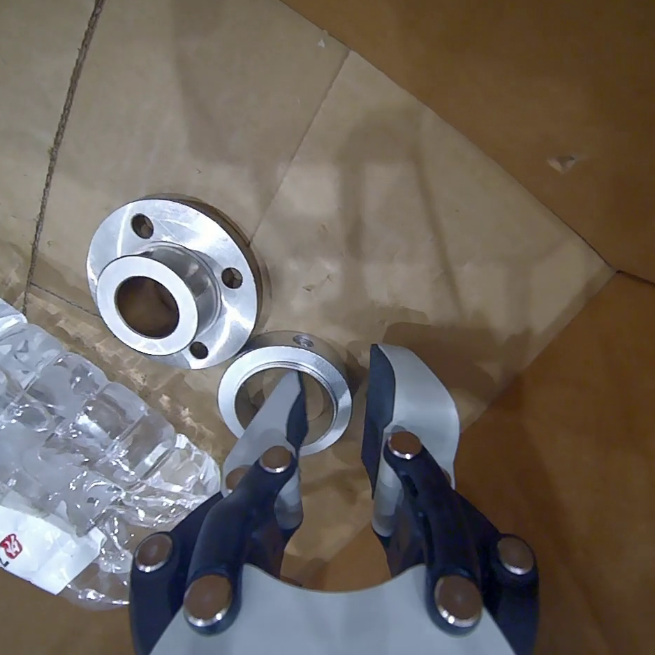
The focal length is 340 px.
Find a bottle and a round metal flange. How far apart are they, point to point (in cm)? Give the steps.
Bottle: pixel (6, 407), depth ≈ 9.5 cm
Round metal flange: pixel (171, 271), depth ≈ 9.5 cm
Offset in the image plane ≈ 6.3 cm
Depth offset = 9.5 - 9.5 = 0.0 cm
Distance = √(offset in the image plane² + depth offset²) = √(6.3² + 0.0²) = 6.3 cm
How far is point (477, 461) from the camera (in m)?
0.134
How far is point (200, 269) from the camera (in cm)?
10.3
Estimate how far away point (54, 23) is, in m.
0.080
